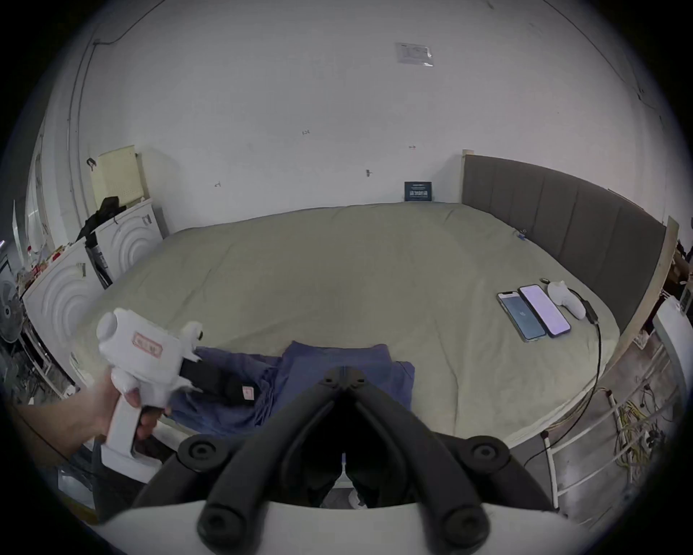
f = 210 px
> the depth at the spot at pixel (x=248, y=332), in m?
0.369 m.
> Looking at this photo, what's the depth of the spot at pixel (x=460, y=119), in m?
0.881 m.
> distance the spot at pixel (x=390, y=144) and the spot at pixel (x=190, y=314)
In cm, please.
122.9 cm.
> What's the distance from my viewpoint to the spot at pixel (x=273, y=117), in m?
0.896 m.
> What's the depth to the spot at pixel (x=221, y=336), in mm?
359 mm.
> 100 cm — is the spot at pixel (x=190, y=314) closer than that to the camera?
Yes.
